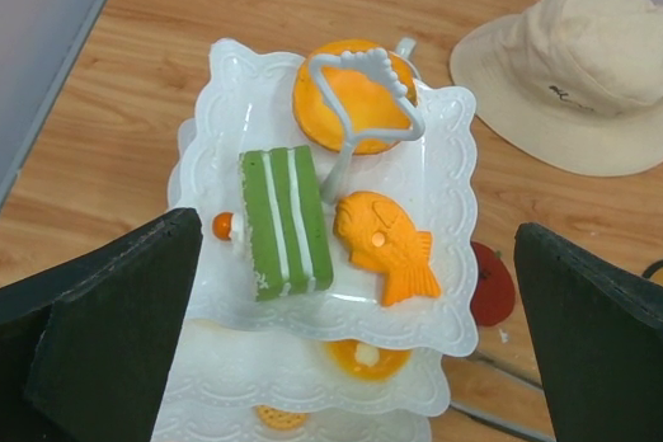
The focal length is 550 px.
### Is the green layered cake located at (283, 206) small enough across to fit a 0.014 m opening?
No

### What is the longest measurement of the green layered cake located at (283, 206)? Report lengths in m. Roughly is fine.
Around 0.06 m

### Pick the nearer of the green layered cake located at (283, 206) and the round orange pastry located at (370, 362).
The green layered cake

